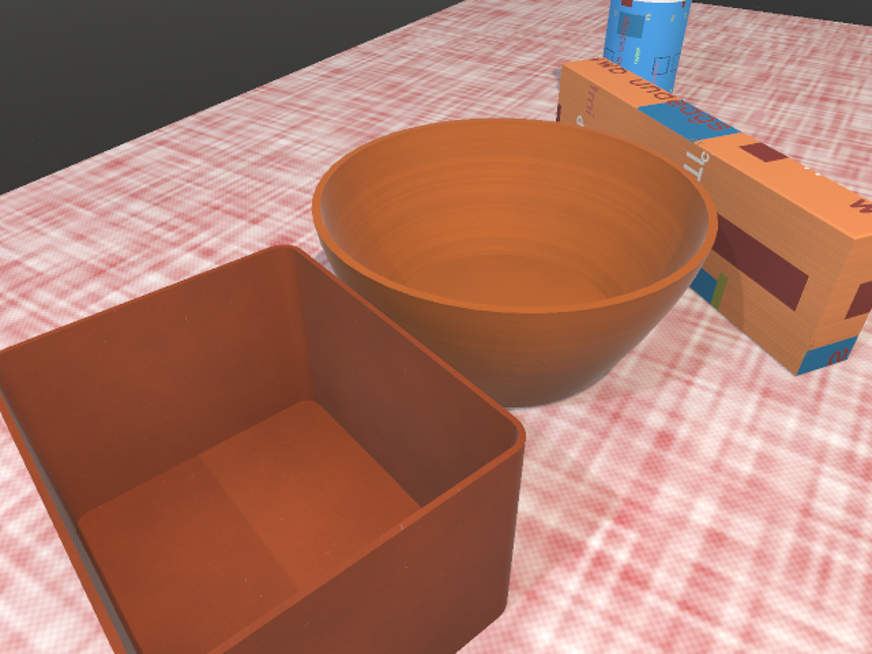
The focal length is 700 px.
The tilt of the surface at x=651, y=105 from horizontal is 1°.
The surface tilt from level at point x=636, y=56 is 90°.
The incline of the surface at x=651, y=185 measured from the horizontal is 74°.
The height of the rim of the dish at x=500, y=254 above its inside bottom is 5.4 centimeters.
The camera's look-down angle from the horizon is 38°.
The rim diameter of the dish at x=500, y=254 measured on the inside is 13.3 centimeters.
